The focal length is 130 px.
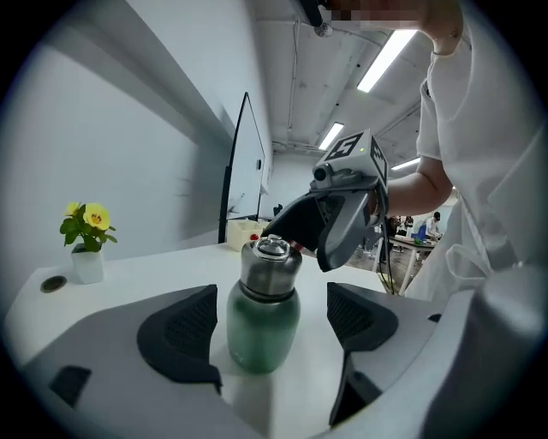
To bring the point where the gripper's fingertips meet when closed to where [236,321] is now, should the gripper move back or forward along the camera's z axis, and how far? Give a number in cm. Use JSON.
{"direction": "back", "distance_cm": 2.1}

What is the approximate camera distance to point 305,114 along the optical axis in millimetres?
2616

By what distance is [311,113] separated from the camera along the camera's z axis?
8.365 ft

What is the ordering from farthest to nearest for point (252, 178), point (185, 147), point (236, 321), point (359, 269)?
point (252, 178)
point (185, 147)
point (359, 269)
point (236, 321)

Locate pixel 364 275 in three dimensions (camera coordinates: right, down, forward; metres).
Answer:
(0.299, 0.184, 0.356)

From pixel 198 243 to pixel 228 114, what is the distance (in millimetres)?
1037

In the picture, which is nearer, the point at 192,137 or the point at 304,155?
the point at 192,137

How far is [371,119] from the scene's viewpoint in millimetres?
2286

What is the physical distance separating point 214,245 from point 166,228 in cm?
40.4

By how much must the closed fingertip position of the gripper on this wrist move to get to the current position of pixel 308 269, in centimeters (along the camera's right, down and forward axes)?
(10.3, 10.5, 27.9)

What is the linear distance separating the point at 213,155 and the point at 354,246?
119.7 centimetres

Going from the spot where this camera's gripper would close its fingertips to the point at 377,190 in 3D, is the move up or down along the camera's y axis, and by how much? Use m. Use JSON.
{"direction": "up", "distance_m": 0.087}

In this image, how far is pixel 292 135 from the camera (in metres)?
3.639

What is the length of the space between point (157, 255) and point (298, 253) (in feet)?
1.407

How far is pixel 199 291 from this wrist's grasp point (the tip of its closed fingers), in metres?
0.070

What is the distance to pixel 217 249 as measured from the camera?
1.480ft

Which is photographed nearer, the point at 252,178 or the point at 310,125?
the point at 252,178

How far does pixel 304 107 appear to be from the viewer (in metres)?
2.387

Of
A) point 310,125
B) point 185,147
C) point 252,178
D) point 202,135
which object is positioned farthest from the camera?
point 310,125

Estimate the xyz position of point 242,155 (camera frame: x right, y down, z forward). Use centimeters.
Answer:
(-22.6, -46.9, 86.9)

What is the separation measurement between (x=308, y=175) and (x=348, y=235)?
16.752 ft

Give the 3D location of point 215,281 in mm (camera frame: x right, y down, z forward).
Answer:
(-132, 139, 261)

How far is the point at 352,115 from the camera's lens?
2.358 meters

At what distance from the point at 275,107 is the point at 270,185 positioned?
2756mm

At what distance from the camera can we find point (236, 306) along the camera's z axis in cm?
9.0

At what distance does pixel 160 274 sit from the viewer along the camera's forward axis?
0.743 feet

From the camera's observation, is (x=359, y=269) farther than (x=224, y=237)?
No
